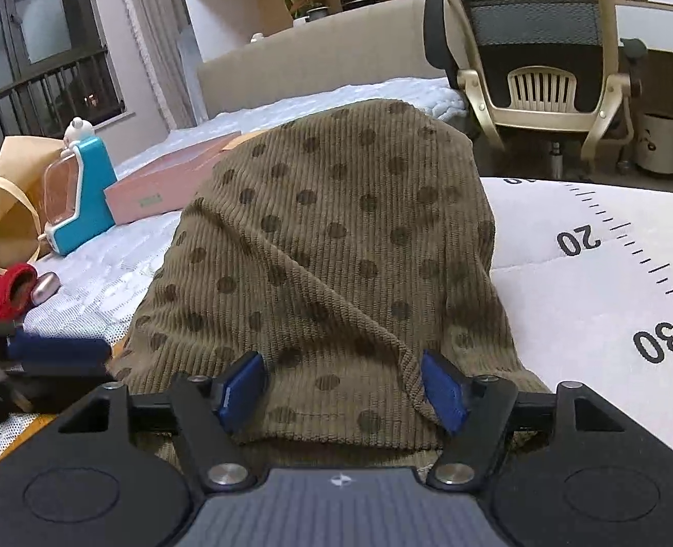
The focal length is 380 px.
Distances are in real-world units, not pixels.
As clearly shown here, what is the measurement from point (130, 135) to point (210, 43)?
34.92 inches

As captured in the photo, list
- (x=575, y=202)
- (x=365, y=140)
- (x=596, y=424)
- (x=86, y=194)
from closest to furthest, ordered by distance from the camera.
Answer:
(x=596, y=424)
(x=365, y=140)
(x=575, y=202)
(x=86, y=194)

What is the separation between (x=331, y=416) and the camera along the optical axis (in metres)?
0.13

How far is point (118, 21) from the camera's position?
1.92 meters

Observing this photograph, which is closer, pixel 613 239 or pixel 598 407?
pixel 598 407

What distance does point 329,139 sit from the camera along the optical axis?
179mm

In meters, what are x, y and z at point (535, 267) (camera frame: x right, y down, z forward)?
(0.125, -0.004, 0.218)

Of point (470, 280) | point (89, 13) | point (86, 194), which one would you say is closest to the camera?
point (470, 280)

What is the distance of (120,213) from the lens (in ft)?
1.86

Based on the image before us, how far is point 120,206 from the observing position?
56.0cm

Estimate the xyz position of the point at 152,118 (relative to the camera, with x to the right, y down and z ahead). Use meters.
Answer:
(-1.289, -1.080, 2.324)

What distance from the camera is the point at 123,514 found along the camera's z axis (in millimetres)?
41

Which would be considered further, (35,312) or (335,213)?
(35,312)

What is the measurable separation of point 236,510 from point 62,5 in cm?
302.1

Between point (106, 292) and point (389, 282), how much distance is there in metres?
0.35

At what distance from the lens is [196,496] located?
0.05 meters

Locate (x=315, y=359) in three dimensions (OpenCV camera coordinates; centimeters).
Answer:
(-0.9, 3.4, 15.0)

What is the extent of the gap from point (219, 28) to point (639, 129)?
223.7cm

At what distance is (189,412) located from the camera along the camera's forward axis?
0.254 ft

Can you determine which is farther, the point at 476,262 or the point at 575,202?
the point at 575,202

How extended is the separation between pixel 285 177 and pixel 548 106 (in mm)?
964

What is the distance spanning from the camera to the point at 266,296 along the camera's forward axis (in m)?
0.15

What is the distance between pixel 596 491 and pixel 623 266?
211 mm
